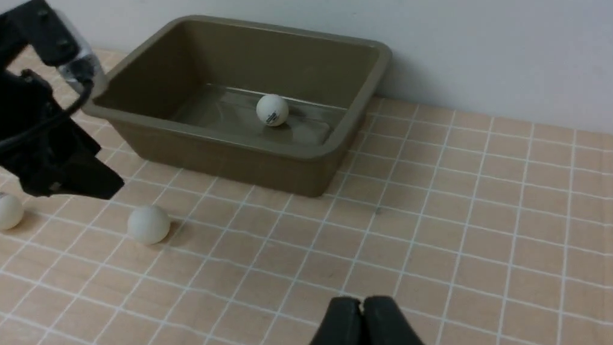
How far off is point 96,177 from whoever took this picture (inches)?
Roughly 17.7 inches from the viewpoint.
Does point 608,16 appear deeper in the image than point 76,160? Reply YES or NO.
YES
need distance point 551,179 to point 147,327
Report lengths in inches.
Just about 17.5 inches.
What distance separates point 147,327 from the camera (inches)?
19.7 inches from the camera.
